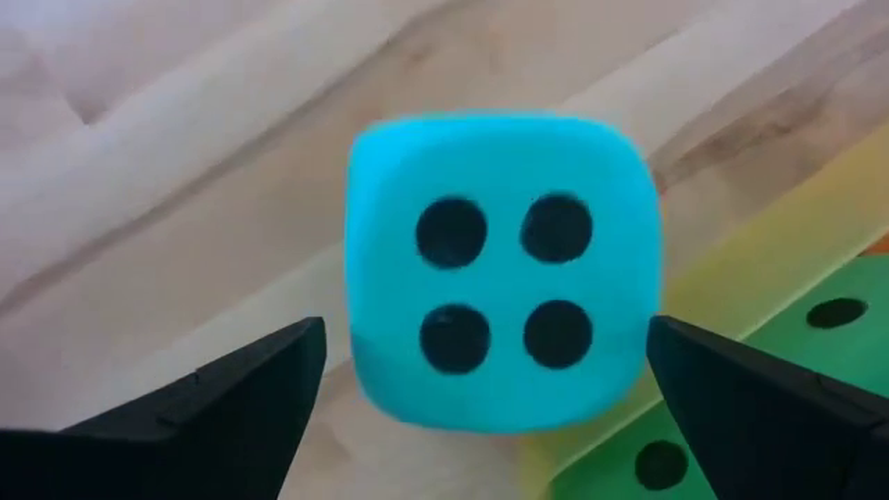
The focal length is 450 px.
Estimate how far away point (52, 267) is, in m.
0.174
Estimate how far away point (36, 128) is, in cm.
16.9
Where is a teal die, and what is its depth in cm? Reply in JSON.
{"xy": [502, 271], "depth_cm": 10.3}
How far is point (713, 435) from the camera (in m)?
0.085
